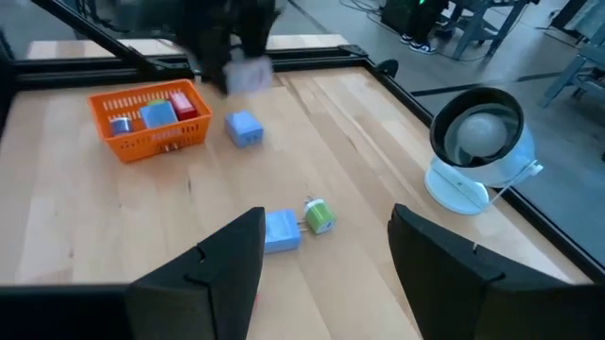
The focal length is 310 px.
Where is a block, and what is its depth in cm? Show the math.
Location: (248, 73)
Edge pixels: (226, 79), (273, 69)
Size in pixels = √((273 - 226)² + (79 - 69)²) = 48 px
Real size ≈ 5.0 cm
Depth = focal length × real size / size in pixels = 310 × 5.0 / 48 = 32.3 cm
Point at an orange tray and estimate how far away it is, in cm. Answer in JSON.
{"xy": [151, 119], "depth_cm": 44.4}
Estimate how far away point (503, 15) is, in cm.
329.6
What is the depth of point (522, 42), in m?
3.95
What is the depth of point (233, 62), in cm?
30.1
